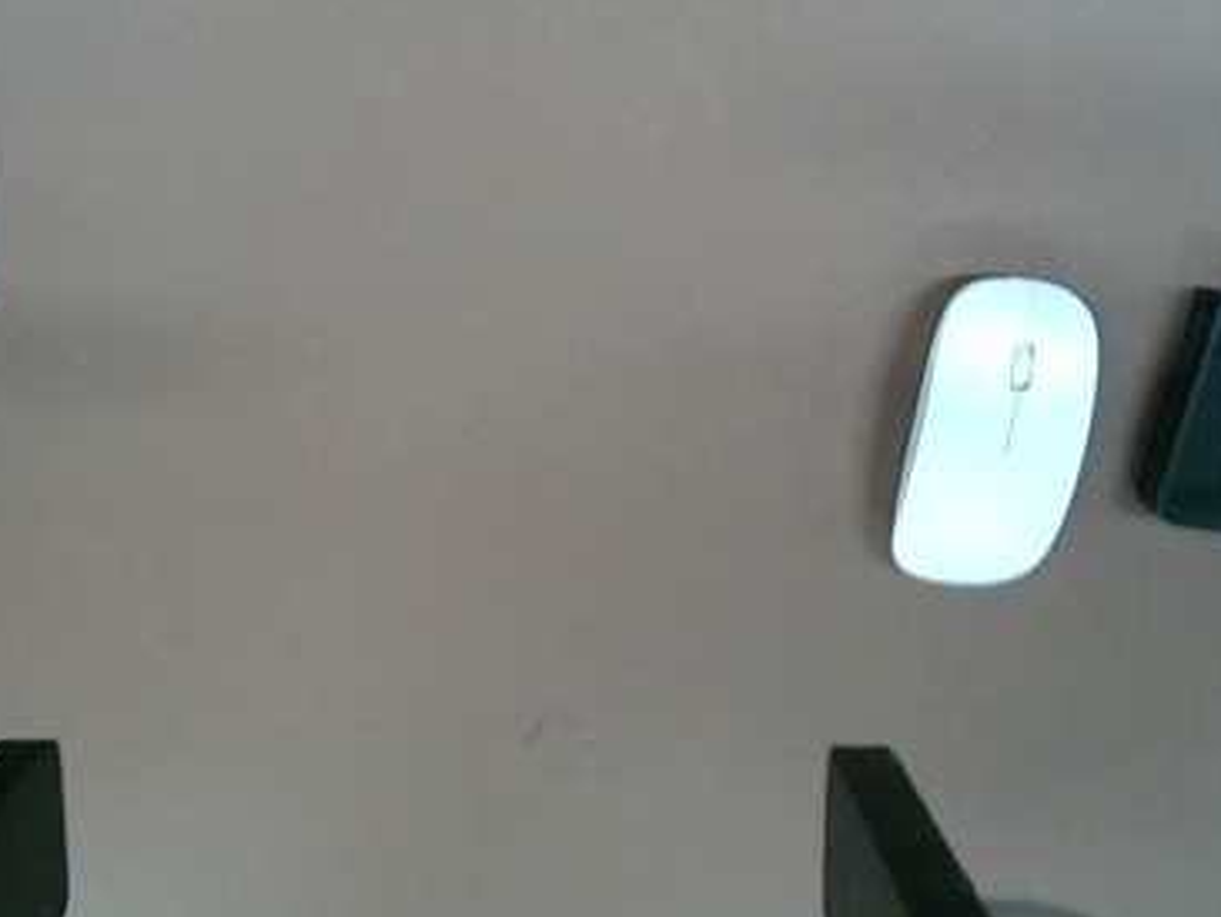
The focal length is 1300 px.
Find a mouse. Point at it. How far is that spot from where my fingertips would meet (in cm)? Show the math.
Where the fingertips would meet: at (444, 816), depth: about 16.4 cm
Mouse: at (995, 460), depth: about 43.4 cm
Forward = object depth - fingertip depth = 43.4 - 16.4 = 27.0 cm
Right of the fingertips: about 16.8 cm
Down from the fingertips: about -1.7 cm
Total distance = sqrt(forward^2 + right^2 + down^2) = sqrt(27.0^2 + 16.8^2 + (-1.7)^2) = 31.8 cm
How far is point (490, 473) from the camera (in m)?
0.457
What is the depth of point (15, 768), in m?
0.141
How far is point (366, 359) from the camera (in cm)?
44.4
